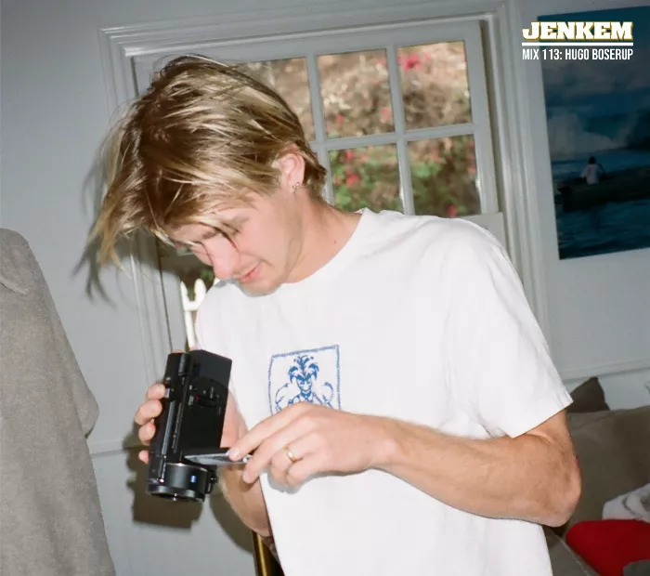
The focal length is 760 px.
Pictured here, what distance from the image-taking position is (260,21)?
7.79 feet

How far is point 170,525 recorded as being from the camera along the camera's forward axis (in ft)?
8.12

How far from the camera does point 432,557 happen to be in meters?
0.96

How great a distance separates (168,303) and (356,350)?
1.59 meters

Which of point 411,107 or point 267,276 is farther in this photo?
point 411,107

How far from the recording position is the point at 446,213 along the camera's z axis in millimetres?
2633

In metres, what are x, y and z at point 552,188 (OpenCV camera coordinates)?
(0.75, -0.33, 2.50)

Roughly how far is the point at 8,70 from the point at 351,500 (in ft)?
6.18

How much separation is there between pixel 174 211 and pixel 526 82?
183cm

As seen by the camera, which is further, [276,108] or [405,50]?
[405,50]

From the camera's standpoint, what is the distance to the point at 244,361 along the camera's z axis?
1.12 metres

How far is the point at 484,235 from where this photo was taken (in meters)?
0.98

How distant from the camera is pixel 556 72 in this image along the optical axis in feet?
8.10

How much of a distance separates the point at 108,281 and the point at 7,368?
36.3 inches

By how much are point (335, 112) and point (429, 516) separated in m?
1.81

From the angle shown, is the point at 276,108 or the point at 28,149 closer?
the point at 276,108

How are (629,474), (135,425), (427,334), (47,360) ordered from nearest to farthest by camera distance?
(427,334), (47,360), (629,474), (135,425)

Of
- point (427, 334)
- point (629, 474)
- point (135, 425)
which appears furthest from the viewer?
point (135, 425)

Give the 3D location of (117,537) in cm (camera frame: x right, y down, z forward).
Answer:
(-67, 81, 246)

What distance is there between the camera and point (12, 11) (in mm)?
2279

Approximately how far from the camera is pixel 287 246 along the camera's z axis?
1031 millimetres

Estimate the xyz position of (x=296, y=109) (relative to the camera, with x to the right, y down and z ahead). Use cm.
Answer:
(-9, -59, 252)

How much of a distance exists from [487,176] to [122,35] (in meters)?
1.27
